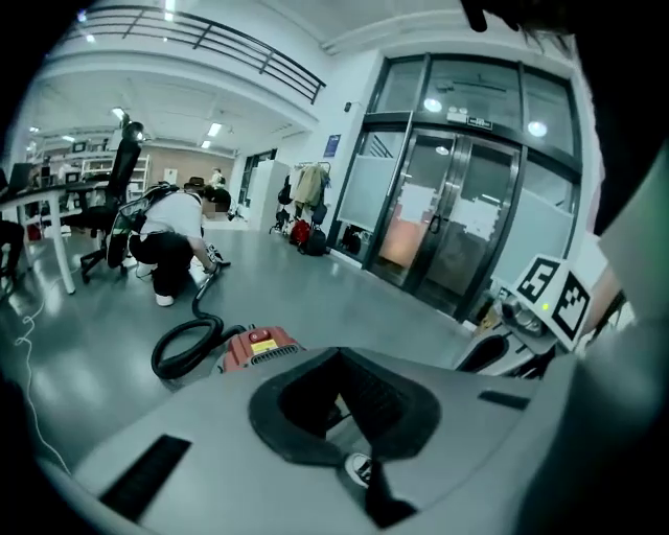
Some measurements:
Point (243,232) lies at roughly 2.81 meters from the camera.
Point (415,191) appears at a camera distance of 2.07 meters.
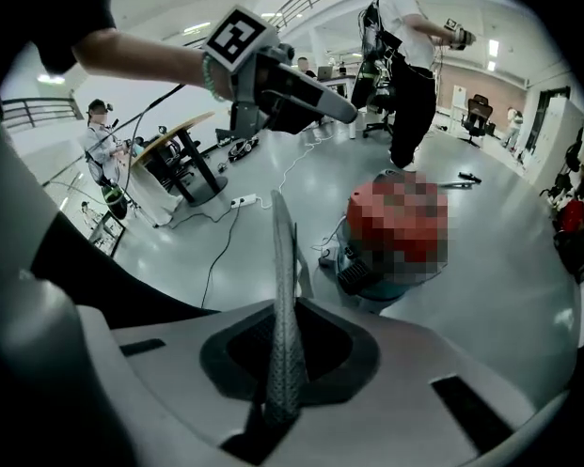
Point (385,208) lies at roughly 0.26 meters from the camera.
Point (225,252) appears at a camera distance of 0.90 meters.
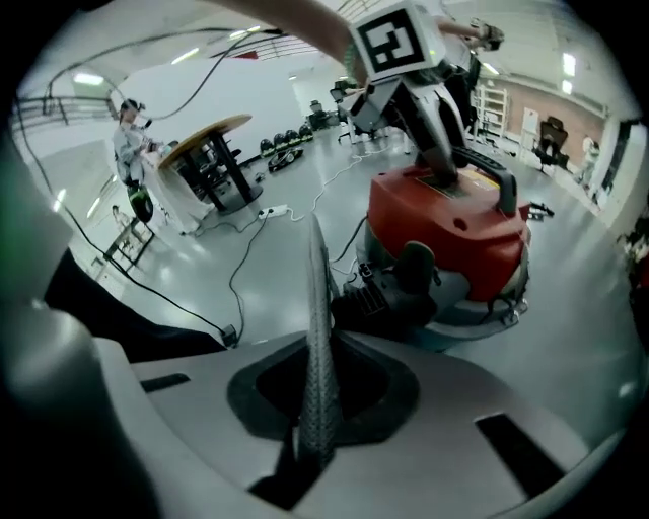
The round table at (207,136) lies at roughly 0.87 meters from the camera.
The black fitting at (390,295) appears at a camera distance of 0.13 meters.
